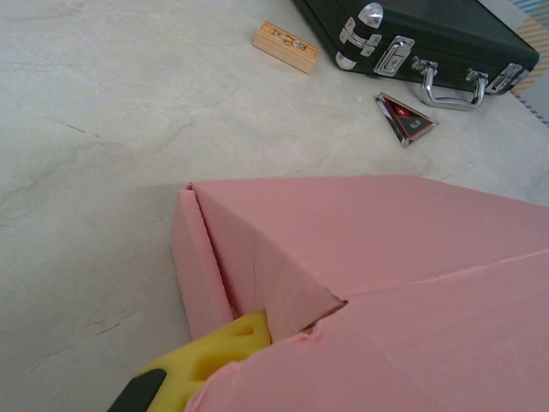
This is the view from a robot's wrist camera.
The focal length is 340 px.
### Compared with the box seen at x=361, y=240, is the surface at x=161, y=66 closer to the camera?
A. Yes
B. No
B

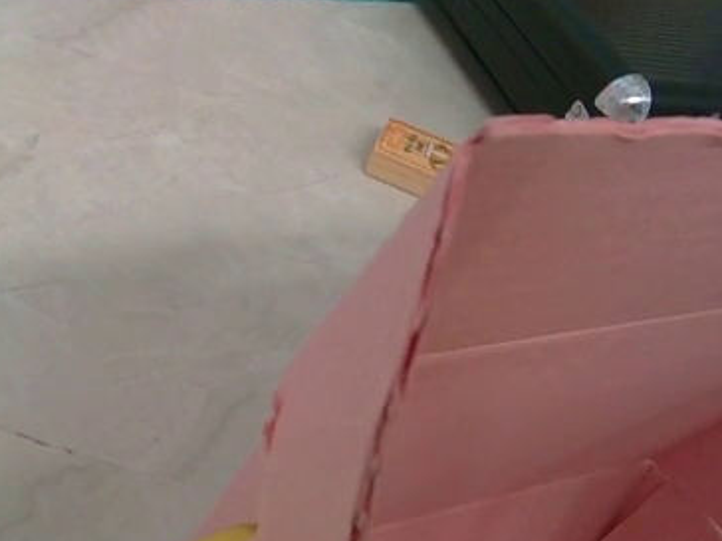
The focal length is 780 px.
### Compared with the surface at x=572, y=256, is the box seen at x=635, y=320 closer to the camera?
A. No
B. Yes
A

